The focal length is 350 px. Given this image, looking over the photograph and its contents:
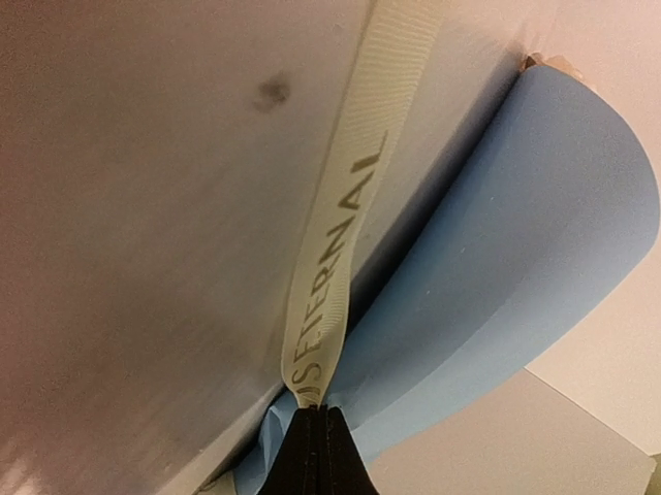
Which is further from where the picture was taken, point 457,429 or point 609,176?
point 457,429

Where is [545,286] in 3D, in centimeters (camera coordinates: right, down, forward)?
(8.0, 1.6, 10.7)

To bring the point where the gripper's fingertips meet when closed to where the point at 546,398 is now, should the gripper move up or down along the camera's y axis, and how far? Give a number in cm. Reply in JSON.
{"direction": "down", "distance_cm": 35.8}

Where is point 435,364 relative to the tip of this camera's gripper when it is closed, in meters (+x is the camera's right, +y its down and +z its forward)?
(0.038, -0.010, 0.017)

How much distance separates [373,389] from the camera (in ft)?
0.371

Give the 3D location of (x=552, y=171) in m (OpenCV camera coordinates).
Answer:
(0.088, -0.026, 0.113)

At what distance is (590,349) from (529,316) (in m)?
0.680

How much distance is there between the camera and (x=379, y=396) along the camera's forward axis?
0.112 m

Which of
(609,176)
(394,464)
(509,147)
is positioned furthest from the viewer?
(394,464)

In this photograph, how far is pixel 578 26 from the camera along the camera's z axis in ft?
0.851

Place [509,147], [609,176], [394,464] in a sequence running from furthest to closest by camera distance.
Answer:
[394,464]
[509,147]
[609,176]

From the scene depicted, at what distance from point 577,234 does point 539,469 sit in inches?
34.81

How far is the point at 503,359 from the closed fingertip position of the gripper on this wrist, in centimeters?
6.9

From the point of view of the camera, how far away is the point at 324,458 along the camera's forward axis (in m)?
0.069

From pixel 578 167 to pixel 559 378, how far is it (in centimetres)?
84.9

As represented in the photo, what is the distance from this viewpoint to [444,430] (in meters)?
0.699

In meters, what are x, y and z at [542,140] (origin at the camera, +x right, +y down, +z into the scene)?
(0.088, -0.040, 0.117)

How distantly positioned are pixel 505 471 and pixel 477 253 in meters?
0.838

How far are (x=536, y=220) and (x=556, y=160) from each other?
2.6cm

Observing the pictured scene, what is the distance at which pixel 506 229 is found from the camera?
116 mm

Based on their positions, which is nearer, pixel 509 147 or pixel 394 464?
pixel 509 147

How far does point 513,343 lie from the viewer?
0.110 m

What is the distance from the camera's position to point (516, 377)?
760 mm

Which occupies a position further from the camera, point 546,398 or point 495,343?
point 546,398

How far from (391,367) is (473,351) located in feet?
0.096

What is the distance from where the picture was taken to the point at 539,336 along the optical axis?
4.30 inches
